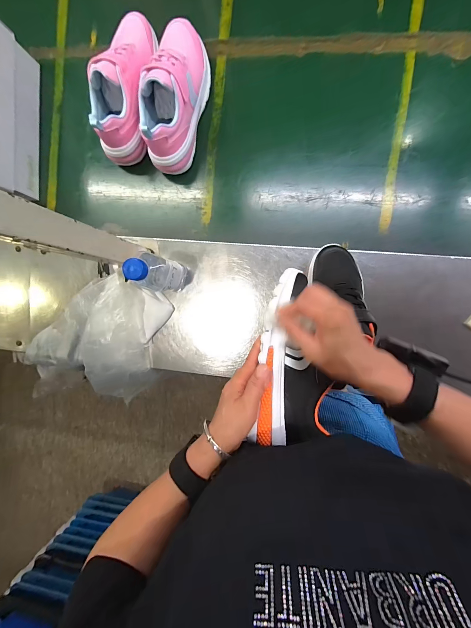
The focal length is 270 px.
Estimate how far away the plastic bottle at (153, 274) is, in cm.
45.8
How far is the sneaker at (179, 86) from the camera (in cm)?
48.6
